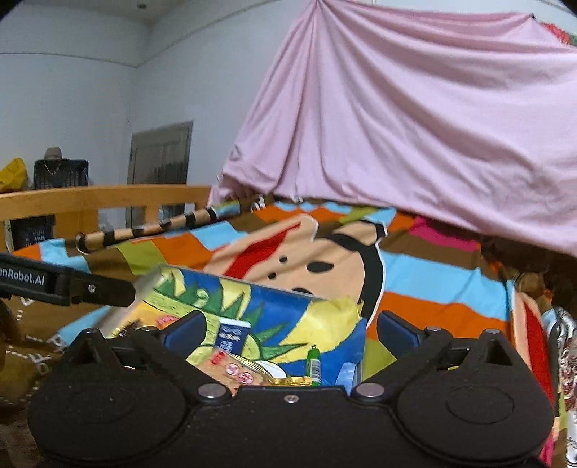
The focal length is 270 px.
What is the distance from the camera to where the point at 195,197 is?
0.796m

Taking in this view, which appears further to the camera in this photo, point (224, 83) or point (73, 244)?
point (224, 83)

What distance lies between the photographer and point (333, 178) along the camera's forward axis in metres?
0.686

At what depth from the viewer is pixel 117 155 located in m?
1.911

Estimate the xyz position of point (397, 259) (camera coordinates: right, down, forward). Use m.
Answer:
(0.186, 0.019, 0.449)

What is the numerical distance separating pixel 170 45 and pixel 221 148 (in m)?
1.294

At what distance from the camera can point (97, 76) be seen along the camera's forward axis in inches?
59.39

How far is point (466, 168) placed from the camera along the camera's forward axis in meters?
0.453

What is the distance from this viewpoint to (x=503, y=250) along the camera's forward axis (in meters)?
0.447

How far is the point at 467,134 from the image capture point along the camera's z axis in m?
0.434

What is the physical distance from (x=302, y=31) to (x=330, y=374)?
1.149 meters

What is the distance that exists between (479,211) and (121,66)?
2.786 m

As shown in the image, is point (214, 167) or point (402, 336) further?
point (214, 167)

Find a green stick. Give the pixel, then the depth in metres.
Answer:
[314,364], 0.311 metres

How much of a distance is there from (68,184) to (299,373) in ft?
7.245

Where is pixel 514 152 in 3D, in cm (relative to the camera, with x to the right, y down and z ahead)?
(41.9, -18.0, 35.3)

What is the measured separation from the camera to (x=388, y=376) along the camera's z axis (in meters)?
0.062

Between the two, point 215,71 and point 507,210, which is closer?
point 507,210
